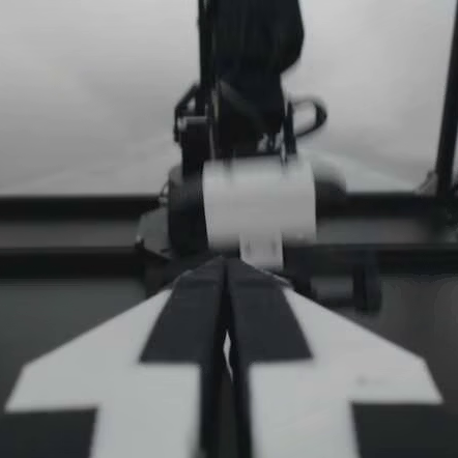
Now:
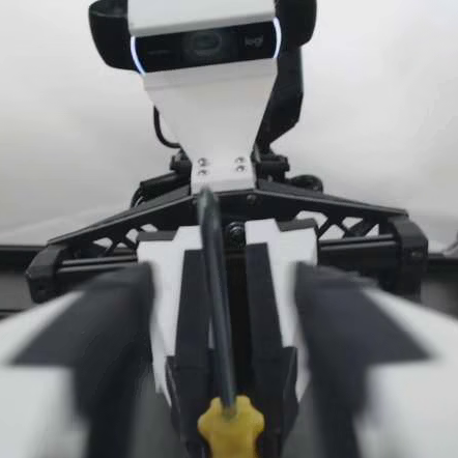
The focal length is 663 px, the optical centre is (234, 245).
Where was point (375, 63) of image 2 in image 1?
[350, 20]
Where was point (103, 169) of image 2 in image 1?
[106, 124]
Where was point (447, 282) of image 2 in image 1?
[417, 216]
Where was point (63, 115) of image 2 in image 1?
[69, 75]
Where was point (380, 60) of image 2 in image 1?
[355, 17]
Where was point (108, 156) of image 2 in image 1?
[111, 112]
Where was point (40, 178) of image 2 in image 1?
[50, 134]
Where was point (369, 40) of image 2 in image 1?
out of view
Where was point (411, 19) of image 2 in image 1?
out of view
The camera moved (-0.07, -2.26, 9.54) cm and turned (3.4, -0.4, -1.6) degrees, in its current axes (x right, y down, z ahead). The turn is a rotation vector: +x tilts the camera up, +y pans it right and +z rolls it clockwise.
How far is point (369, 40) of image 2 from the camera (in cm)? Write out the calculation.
Match in image 1: out of view, so can't triangulate
Depth ≈ 76.1 cm
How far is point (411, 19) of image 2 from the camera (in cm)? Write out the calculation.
Match in image 1: out of view, so can't triangulate
Depth ≈ 74.2 cm
